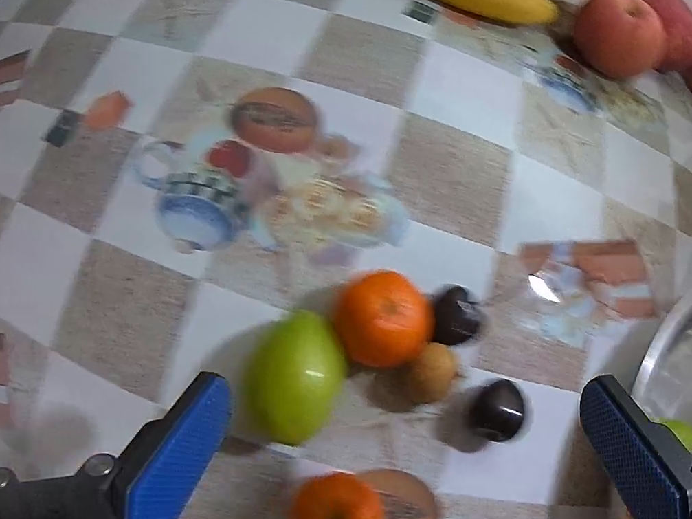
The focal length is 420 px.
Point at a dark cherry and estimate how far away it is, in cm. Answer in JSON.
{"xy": [458, 315], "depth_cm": 18.3}
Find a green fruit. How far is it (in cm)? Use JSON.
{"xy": [293, 380], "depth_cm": 14.5}
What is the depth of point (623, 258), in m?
0.234
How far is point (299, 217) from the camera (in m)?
0.200
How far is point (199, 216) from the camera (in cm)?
18.9
